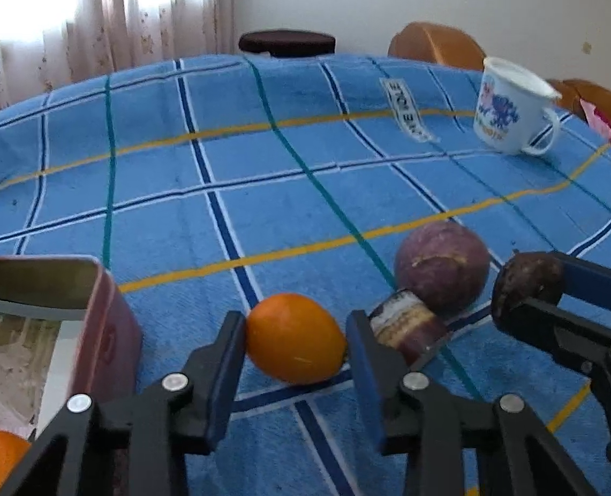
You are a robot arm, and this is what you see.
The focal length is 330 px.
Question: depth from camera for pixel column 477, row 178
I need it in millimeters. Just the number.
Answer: 270

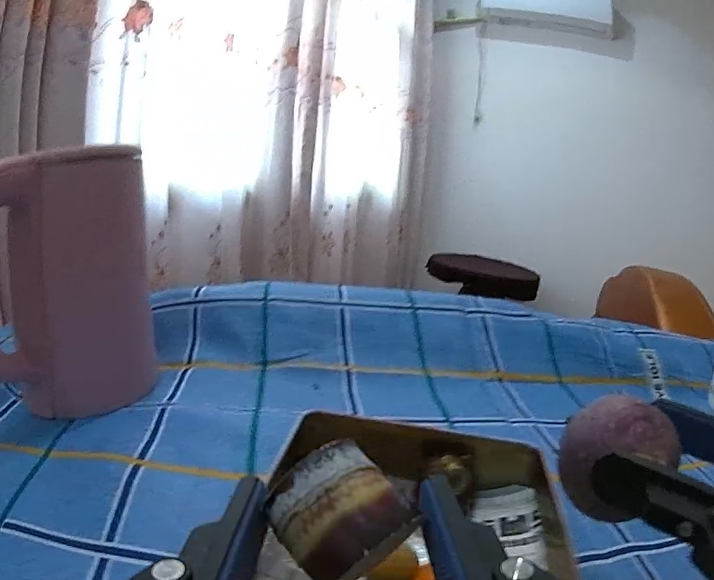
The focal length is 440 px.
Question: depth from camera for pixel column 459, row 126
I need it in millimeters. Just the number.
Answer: 2517

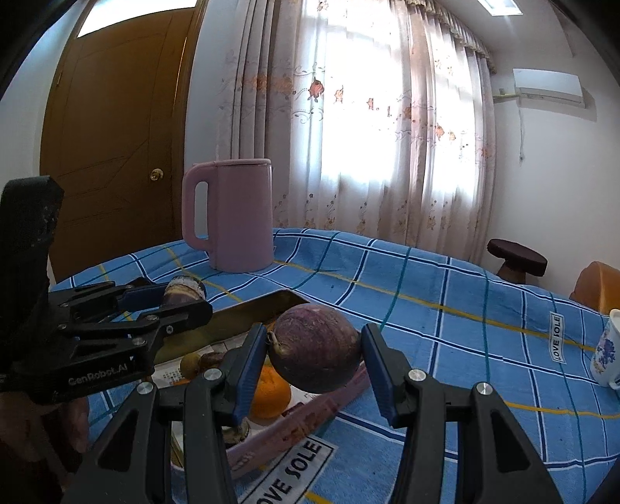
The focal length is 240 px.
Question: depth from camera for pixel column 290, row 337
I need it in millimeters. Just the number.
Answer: 106

